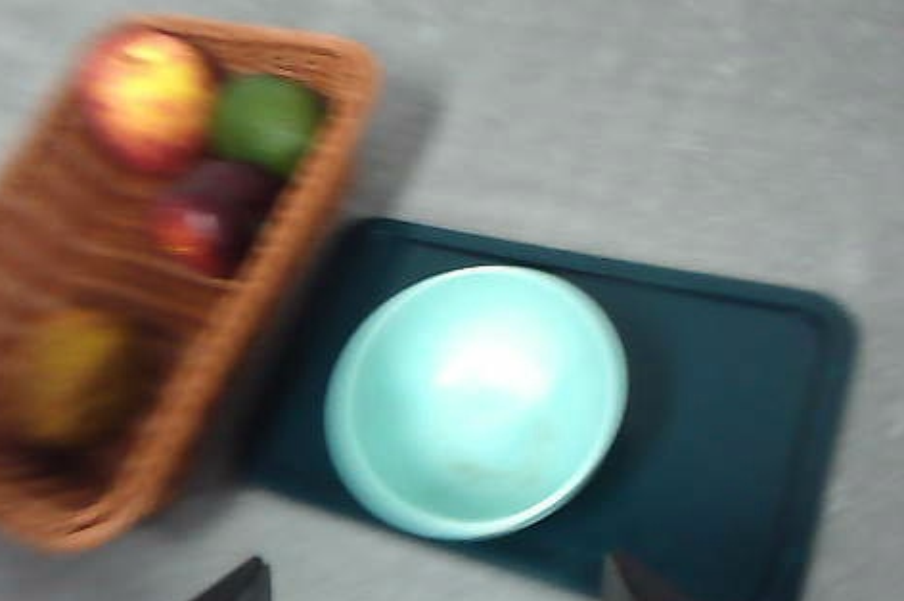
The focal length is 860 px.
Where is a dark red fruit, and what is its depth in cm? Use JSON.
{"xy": [203, 219], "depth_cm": 43.3}
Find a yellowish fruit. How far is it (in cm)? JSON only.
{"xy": [71, 374], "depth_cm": 41.3}
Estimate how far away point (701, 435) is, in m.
0.387
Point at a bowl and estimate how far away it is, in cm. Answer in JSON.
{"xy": [477, 399], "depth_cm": 41.8}
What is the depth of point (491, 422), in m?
0.414
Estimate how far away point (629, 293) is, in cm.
42.8
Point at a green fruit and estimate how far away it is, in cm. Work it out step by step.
Position in the image: (265, 121)
Edge pixels: (252, 163), (280, 80)
Span in pixels = √((280 - 252)² + (163 - 80)²) = 88 px
Physical span ≈ 4.8 cm
Distance from the camera = focal length · physical span / span in pixels = 860 · 4.8 / 88 = 46.9 cm
